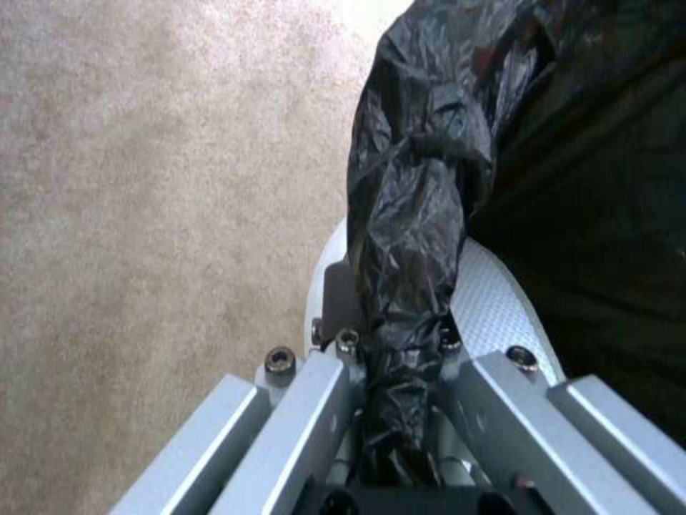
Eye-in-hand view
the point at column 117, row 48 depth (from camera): 55.8 cm
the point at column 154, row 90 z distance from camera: 54.9 cm
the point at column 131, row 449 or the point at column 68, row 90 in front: the point at column 131, row 449
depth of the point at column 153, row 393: 40.7 cm
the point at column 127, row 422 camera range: 38.9 cm
